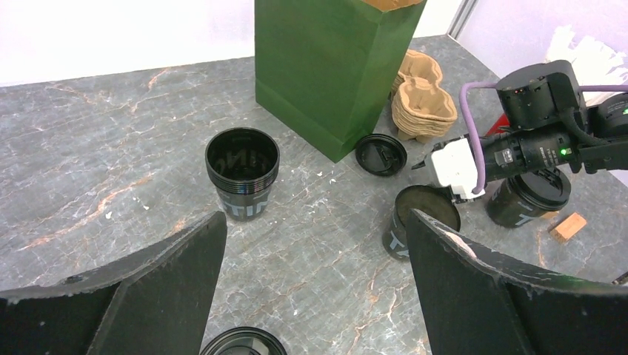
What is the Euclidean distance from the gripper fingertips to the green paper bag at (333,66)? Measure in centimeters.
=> 33.8
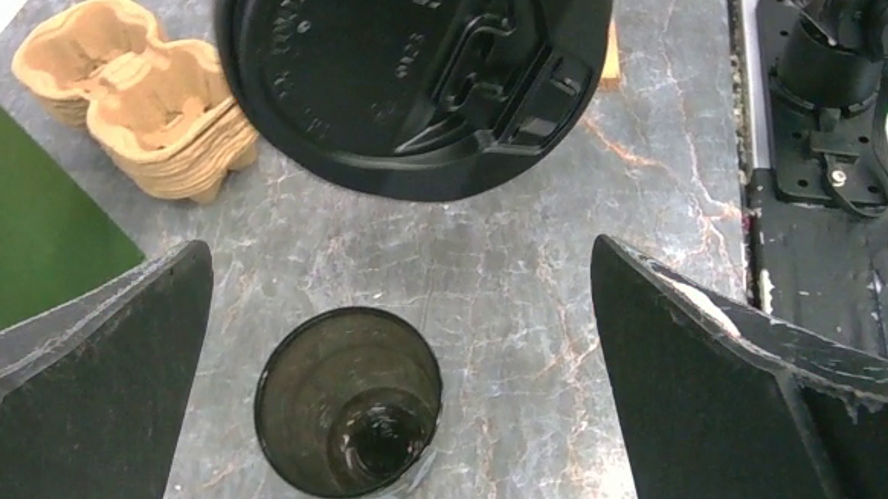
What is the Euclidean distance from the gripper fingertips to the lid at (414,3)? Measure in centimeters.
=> 5.5
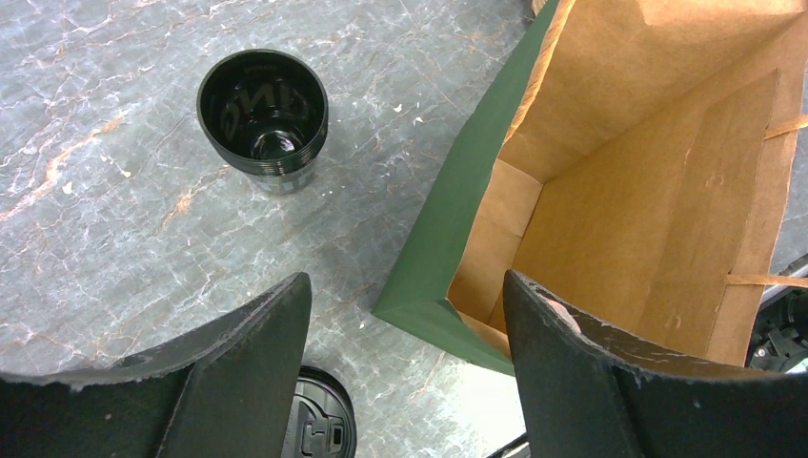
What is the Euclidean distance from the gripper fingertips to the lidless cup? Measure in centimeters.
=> 27.6
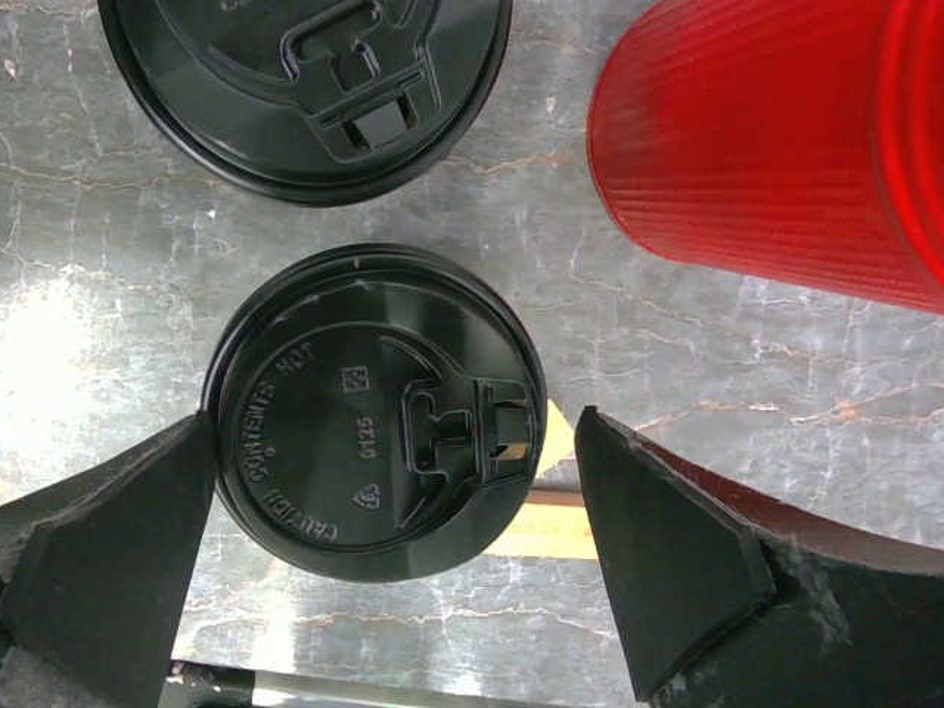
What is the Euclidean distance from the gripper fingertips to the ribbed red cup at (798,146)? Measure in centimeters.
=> 11.0
